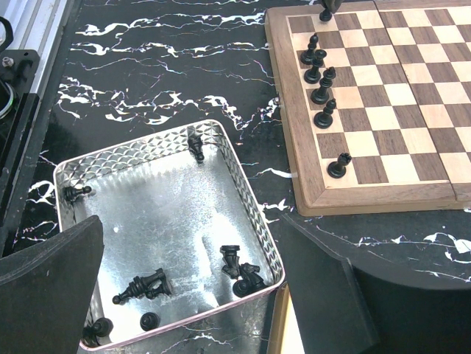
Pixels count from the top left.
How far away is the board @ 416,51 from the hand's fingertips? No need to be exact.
16 inches

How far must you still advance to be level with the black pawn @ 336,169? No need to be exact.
5 inches

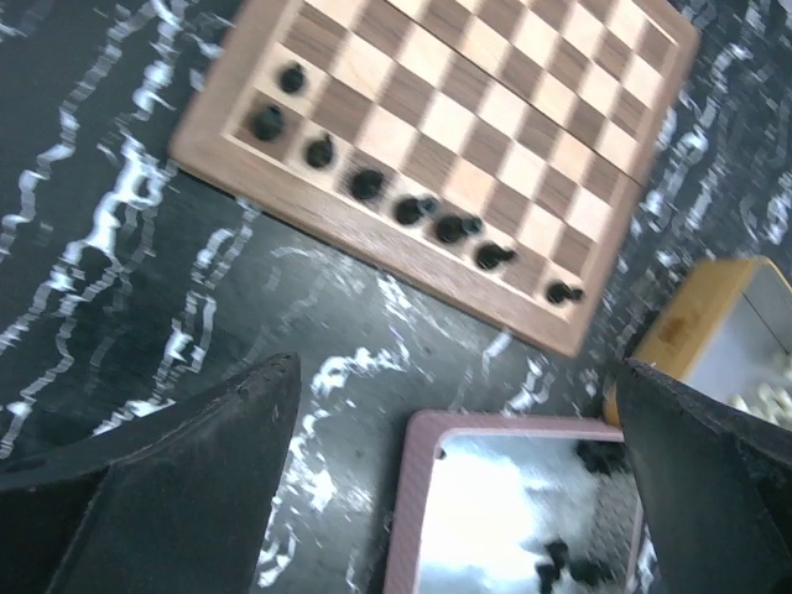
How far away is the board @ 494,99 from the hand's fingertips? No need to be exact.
10 inches

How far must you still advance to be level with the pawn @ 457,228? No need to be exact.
7 inches

